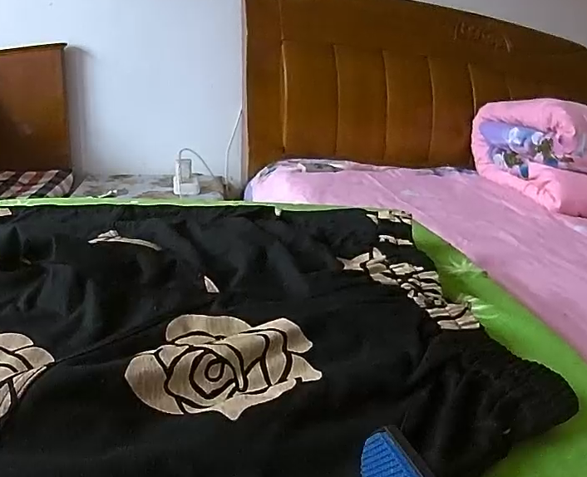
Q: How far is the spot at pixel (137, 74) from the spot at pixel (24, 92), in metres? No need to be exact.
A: 0.41 metres
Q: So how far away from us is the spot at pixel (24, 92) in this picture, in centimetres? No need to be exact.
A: 157 centimetres
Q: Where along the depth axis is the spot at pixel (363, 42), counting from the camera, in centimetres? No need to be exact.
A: 169 centimetres
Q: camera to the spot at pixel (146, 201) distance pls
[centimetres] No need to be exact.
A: 66 centimetres
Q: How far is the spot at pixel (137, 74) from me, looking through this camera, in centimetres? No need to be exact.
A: 168 centimetres
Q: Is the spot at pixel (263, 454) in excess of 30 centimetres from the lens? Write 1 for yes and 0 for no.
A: 0
